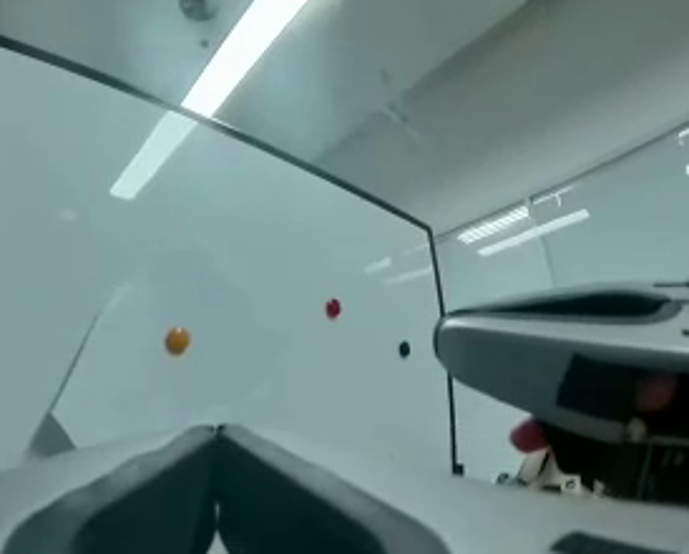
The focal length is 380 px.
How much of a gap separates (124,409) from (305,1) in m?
1.663

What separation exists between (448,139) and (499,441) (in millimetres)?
1880

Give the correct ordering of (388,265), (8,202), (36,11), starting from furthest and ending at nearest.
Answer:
(36,11)
(388,265)
(8,202)

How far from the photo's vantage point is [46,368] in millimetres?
302

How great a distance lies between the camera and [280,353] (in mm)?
541

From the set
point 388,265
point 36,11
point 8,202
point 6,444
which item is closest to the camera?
point 6,444

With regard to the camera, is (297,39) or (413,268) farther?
(297,39)

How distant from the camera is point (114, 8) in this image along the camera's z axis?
1597 mm

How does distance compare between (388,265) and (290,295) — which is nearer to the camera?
(290,295)

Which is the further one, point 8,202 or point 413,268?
point 413,268

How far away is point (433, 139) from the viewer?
2.685 metres

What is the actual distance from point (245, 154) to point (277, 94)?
2.227 metres

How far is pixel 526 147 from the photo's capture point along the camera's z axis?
2296mm

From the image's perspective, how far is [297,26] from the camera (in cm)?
204.3

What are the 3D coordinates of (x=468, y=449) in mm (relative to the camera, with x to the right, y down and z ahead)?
(713, 933, 2101)

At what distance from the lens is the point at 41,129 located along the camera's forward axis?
0.342 meters

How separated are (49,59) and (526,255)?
238.1 cm

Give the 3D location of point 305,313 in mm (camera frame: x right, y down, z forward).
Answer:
(-59, 57, 599)

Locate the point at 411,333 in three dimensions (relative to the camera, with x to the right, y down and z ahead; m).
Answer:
(0.138, 0.116, 0.814)

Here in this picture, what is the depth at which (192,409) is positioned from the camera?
1.372 ft

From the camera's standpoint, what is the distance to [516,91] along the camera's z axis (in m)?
2.331

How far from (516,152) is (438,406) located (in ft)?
6.601

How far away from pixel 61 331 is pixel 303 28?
2.355 meters
